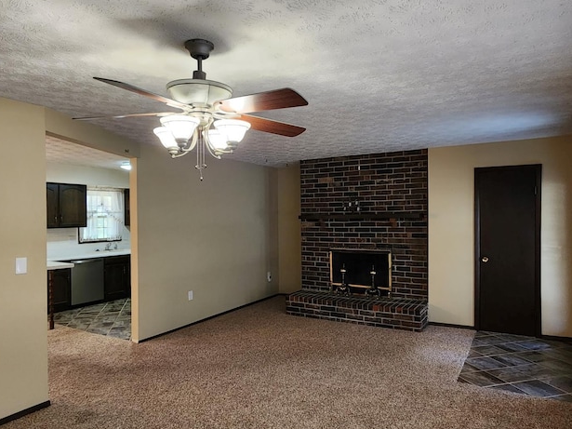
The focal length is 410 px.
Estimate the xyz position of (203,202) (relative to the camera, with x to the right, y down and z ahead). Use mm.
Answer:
(-1115, -162, 5546)

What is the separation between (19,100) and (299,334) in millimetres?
3553

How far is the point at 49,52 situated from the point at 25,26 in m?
0.30

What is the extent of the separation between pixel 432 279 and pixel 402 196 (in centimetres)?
115

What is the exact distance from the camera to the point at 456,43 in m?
2.04

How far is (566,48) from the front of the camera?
6.94 feet

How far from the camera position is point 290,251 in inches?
277

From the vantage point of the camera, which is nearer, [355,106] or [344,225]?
[355,106]

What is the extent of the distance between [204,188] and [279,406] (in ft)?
10.7

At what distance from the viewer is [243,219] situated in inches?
251

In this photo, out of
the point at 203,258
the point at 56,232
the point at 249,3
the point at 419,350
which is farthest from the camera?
the point at 56,232

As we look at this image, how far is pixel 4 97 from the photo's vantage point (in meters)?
2.87

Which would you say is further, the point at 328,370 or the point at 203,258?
the point at 203,258

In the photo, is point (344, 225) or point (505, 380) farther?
point (344, 225)

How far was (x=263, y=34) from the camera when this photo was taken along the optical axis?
1930 mm

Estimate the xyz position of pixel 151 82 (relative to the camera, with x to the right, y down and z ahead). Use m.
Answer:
(-0.84, -0.82, 2.57)

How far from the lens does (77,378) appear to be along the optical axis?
11.8 feet

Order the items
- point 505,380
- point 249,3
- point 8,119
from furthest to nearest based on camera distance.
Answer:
point 505,380 > point 8,119 > point 249,3

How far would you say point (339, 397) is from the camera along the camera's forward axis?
3164 mm

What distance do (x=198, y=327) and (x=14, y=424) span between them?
247cm

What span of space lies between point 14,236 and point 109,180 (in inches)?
180

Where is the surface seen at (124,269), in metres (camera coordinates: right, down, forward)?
(-2.75, 0.93, 6.99)

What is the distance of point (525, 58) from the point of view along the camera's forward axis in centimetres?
223
